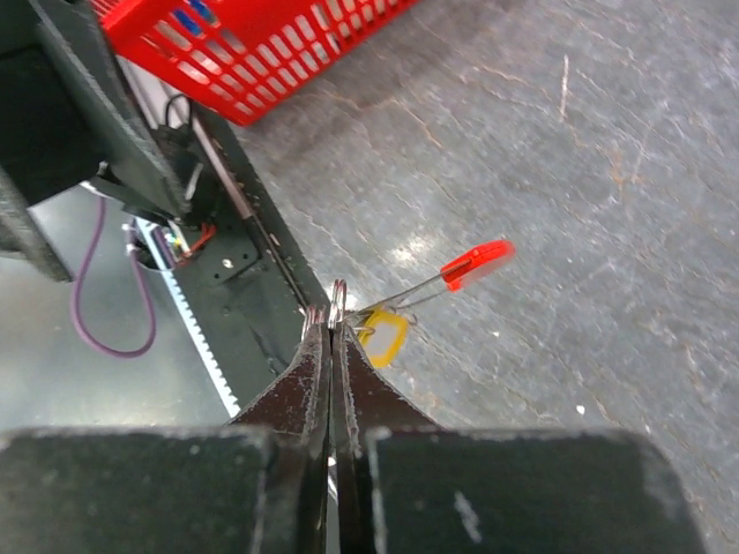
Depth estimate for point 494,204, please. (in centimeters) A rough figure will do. The depth is 50 cm.
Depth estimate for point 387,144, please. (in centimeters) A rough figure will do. The depth is 53 cm.
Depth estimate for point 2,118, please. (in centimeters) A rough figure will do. The depth is 17 cm.
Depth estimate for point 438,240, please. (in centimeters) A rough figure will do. The depth is 51 cm.
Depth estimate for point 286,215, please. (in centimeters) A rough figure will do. The depth is 55 cm.
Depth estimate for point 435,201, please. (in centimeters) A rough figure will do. The depth is 51 cm.
